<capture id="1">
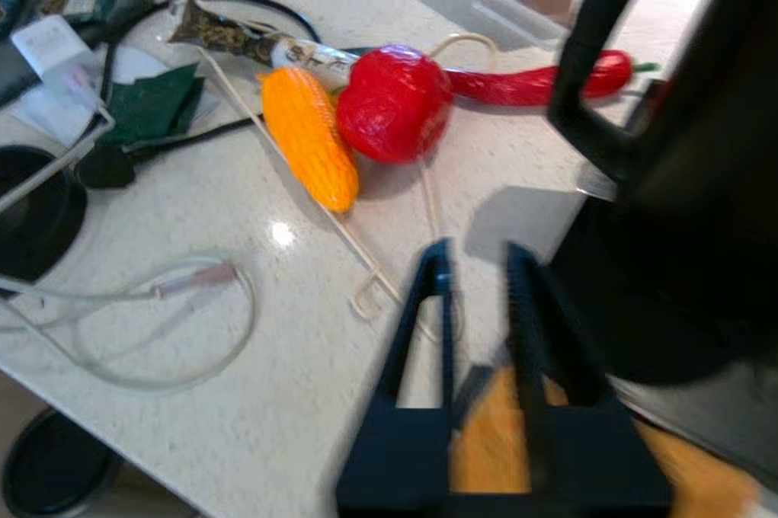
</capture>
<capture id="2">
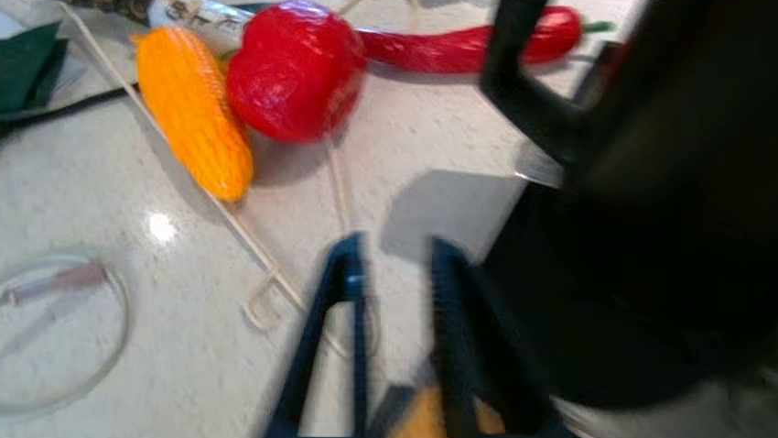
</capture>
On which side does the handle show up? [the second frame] Right
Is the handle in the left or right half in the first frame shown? Right
